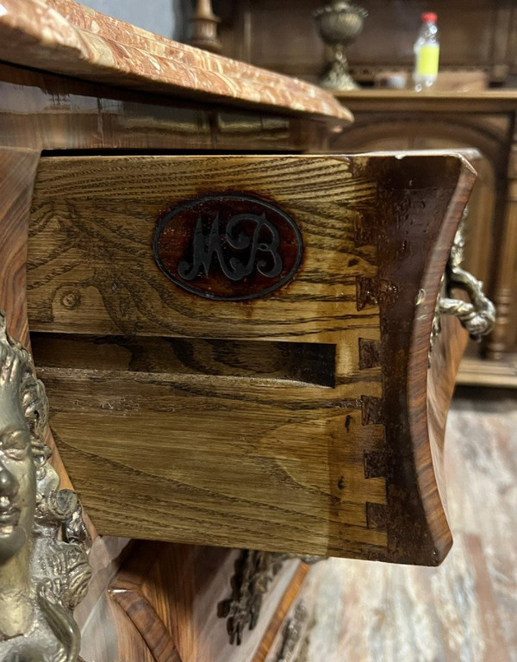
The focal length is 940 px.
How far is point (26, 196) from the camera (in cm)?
37.2
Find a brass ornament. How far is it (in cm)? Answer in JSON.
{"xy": [462, 309], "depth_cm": 46.5}
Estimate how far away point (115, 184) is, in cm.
36.9
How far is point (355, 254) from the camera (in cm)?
36.4
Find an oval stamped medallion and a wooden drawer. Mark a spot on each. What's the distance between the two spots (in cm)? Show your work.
Oval stamped medallion: at (227, 246), depth ≈ 37.0 cm
Wooden drawer: at (248, 344), depth ≈ 39.3 cm
Offset across the image ≈ 3.9 cm
Depth offset = 39.3 − 37.0 = 2.3 cm
Total distance = √(offset across the image² + depth offset²) = √(3.9² + 2.3²) = 4.5 cm
